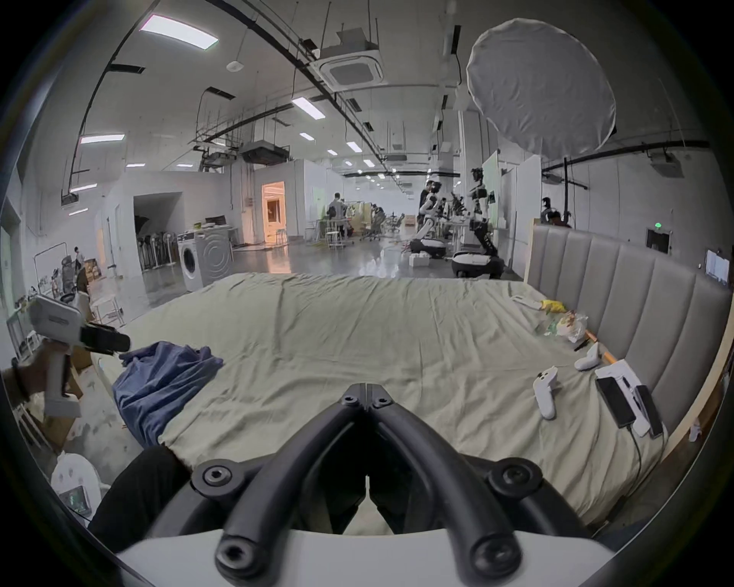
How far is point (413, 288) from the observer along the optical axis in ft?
3.256

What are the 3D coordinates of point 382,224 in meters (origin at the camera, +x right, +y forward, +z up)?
(0.509, 6.795, 2.246)

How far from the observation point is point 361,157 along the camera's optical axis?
6.826m

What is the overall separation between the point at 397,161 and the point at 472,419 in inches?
321.13

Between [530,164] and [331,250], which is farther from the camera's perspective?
[331,250]

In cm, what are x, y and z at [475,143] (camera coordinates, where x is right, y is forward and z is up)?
(298.3, 455.7, 414.4)

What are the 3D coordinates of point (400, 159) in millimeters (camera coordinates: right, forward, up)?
(1196, 6708, 4785)

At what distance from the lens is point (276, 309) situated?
78.1 centimetres

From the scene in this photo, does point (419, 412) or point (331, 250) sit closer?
point (419, 412)

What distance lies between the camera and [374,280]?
3.702 ft

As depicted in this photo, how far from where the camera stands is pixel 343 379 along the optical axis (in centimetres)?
44.2

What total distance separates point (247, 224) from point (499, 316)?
8.242 meters

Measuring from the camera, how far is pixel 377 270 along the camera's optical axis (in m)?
3.478

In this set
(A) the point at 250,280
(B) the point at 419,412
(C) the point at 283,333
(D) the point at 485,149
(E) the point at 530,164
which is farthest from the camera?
(D) the point at 485,149

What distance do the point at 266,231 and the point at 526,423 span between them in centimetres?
833.0

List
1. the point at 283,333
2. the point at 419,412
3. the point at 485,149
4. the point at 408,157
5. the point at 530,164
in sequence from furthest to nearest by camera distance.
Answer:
1. the point at 408,157
2. the point at 485,149
3. the point at 530,164
4. the point at 283,333
5. the point at 419,412

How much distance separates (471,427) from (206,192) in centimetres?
860.6

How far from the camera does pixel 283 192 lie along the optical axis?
6.755 meters

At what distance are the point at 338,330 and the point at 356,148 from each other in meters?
7.917

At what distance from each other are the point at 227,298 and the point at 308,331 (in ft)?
1.908

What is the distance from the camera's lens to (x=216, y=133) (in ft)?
13.427

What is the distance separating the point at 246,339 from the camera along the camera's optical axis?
575 millimetres

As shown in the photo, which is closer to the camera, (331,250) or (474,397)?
(474,397)
